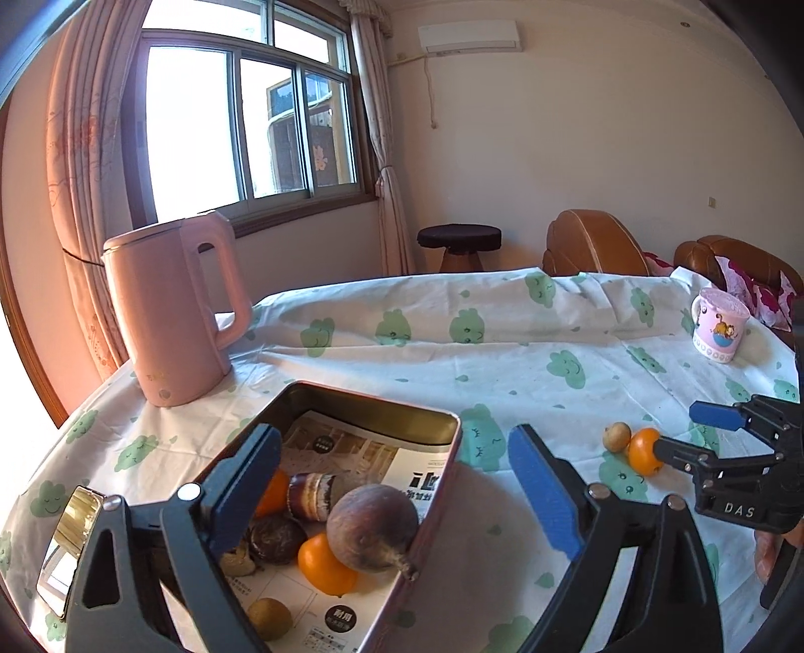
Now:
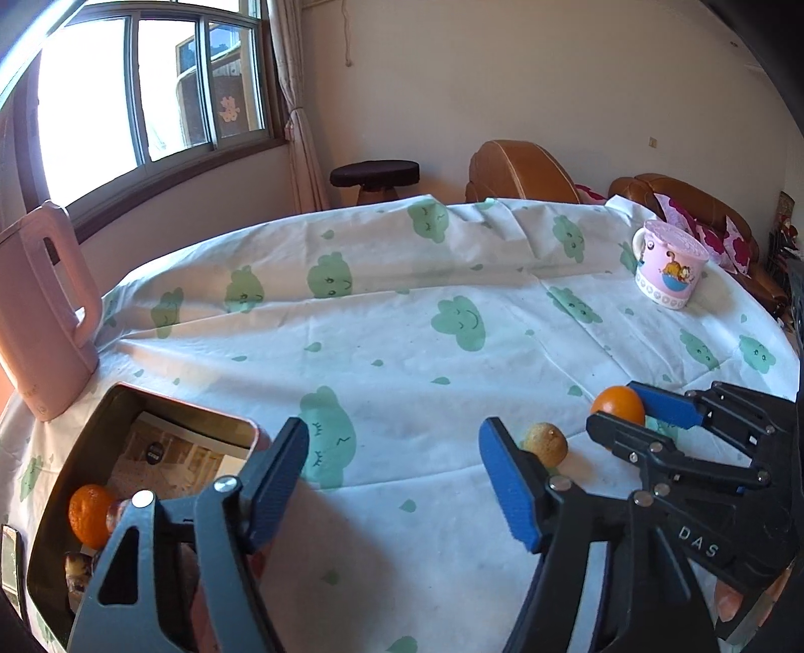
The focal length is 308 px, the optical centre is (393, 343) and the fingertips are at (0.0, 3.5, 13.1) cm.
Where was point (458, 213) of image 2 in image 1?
[561, 285]
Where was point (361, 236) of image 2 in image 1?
[490, 297]
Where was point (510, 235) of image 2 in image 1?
[600, 304]
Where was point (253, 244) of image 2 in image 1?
[401, 292]
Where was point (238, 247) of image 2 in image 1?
[388, 292]
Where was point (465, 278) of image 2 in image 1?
[567, 336]
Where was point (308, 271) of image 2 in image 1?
[451, 321]
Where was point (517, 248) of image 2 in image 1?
[605, 314]
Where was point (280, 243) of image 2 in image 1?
[426, 295]
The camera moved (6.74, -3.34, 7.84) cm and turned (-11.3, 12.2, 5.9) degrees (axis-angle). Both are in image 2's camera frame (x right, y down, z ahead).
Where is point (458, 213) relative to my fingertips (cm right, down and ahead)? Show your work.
Same point in image 1: (561, 285)
Lens distortion: too large to triangulate
Depth by eye ≈ 31.7 cm
Right of the camera ≈ 7.2 cm
Down from the camera ≈ -14.5 cm
From the fingertips = (right, down, depth) - fingertips = (7.2, -14.5, 31.7) - (0.0, 3.5, 13.1) = (7.2, -18.0, 18.6) cm
Would the fingertips close on that exact spot? no
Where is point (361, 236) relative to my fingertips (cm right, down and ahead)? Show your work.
Same point in image 1: (490, 297)
Lens distortion: too large to triangulate
Depth by eye ≈ 29.8 cm
Right of the camera ≈ -3.3 cm
Down from the camera ≈ -10.8 cm
From the fingertips = (right, down, depth) - fingertips = (-3.3, -10.8, 29.8) - (0.0, 3.5, 13.1) = (-3.3, -14.3, 16.7) cm
Would the fingertips close on that exact spot? no
